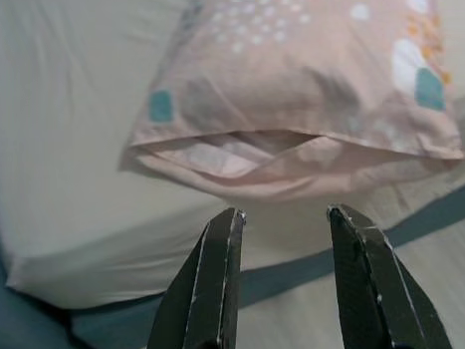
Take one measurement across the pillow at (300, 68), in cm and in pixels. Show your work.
Physical size ≈ 37.2 cm
Endpoints: (161, 68), (443, 68)
Size in pixels = 443 − 161 = 282 px
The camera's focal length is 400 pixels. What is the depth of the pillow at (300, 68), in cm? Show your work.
Depth = focal length × physical size ÷ size in pixels = 400 × 37.2 ÷ 282 = 52.8 cm
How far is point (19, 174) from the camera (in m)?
0.581
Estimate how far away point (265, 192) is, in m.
0.525
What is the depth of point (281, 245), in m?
0.658
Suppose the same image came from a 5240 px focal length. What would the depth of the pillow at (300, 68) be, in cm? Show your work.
Depth = focal length × physical size ÷ size in pixels = 5240 × 37.2 ÷ 282 = 691.2 cm
